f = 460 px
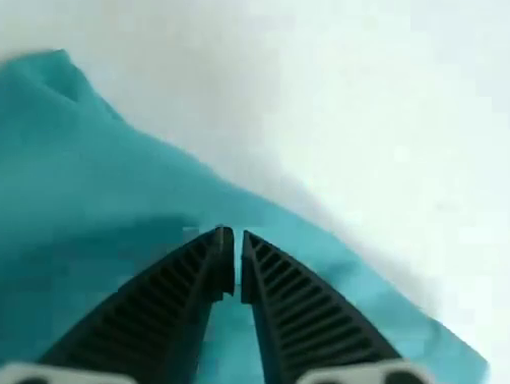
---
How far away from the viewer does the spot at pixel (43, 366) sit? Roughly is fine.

78 millimeters

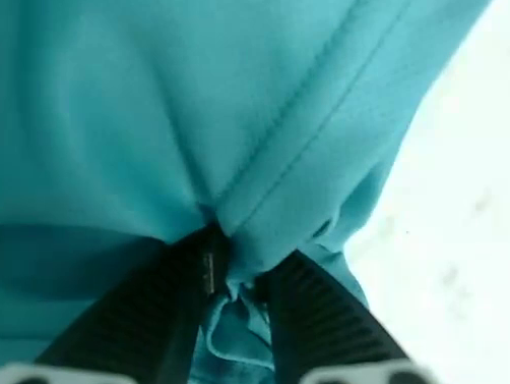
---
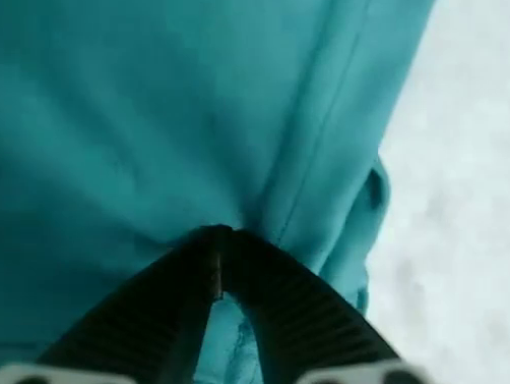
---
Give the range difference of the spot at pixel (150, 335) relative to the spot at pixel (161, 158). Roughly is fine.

-35 millimeters

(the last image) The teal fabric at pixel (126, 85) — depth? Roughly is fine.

121 millimeters

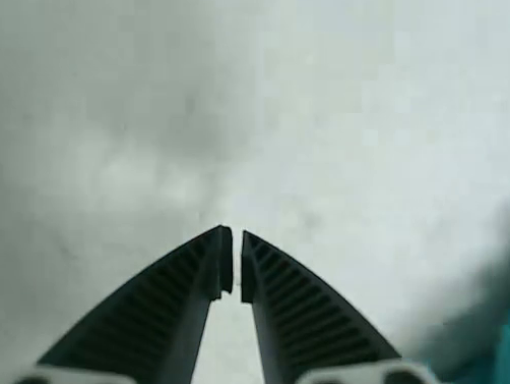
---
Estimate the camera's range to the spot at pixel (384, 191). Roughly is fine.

149 millimeters

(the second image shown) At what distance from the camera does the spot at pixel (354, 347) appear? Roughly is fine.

88 millimeters

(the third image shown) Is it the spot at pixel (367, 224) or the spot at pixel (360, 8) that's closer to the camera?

the spot at pixel (360, 8)

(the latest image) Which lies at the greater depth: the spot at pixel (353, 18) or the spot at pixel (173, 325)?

the spot at pixel (353, 18)

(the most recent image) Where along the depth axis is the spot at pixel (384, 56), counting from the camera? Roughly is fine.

134 millimeters

